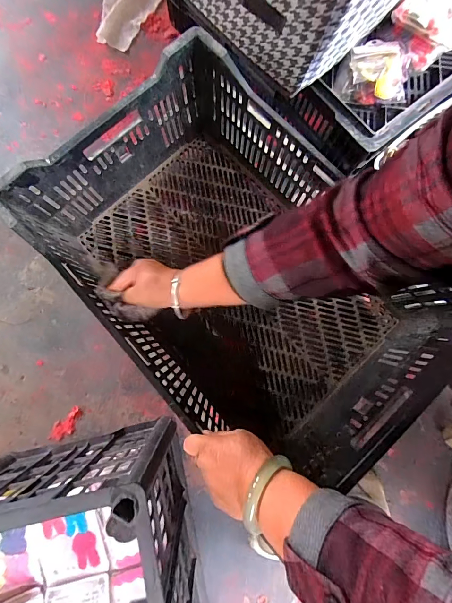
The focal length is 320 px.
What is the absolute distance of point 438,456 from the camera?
0.63 m

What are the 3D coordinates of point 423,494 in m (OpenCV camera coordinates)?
(0.350, 0.335, 0.619)

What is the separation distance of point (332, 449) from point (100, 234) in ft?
1.83

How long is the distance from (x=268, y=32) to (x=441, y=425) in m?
0.74

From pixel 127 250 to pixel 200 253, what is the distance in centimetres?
15.0

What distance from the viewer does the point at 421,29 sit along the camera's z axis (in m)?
0.42

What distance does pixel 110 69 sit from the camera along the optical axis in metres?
0.68

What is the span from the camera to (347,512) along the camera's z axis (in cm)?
29.2

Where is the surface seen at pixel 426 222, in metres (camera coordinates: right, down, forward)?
(0.136, -0.055, 0.213)

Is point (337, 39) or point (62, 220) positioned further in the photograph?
point (62, 220)

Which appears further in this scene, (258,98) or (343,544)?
(258,98)

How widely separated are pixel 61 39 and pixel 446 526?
129.9cm

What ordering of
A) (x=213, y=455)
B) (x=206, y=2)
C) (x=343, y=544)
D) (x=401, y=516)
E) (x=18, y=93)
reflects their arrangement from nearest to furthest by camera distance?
(x=343, y=544), (x=213, y=455), (x=206, y=2), (x=401, y=516), (x=18, y=93)

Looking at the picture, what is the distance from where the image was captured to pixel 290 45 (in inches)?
16.44

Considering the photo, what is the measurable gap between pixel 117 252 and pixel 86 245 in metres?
0.07

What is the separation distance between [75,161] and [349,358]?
0.59 metres

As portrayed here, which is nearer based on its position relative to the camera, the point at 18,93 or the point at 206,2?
the point at 206,2

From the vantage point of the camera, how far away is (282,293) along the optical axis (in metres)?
0.35

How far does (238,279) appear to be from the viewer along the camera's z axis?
353mm

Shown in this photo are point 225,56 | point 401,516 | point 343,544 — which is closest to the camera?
point 343,544

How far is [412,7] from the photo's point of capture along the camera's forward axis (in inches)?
16.55

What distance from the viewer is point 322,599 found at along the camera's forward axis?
10.31 inches

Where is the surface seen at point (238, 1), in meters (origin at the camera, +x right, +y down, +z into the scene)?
(0.018, -0.453, 0.423)
